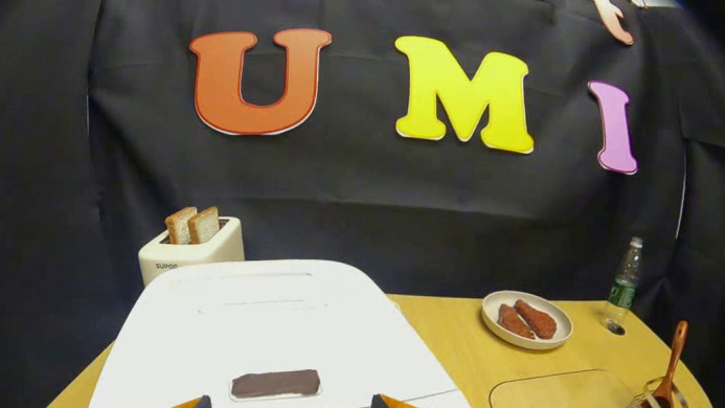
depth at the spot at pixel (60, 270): 0.485 metres.
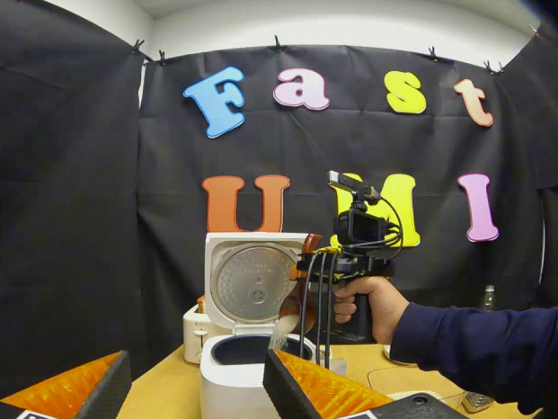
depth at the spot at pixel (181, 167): 1.054 metres.
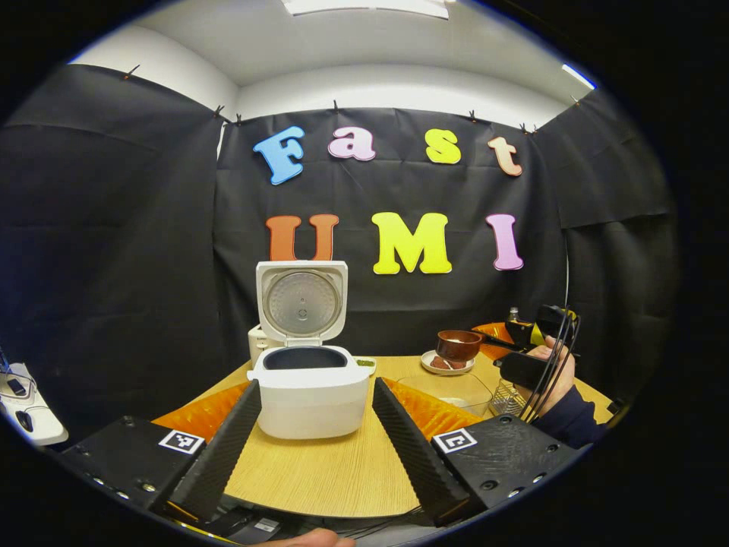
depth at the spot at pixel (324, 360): 0.587 metres.
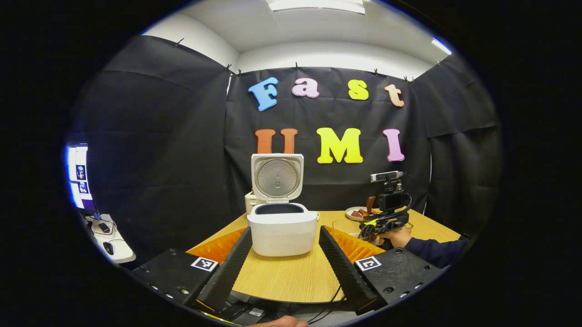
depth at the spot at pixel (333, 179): 1.037 metres.
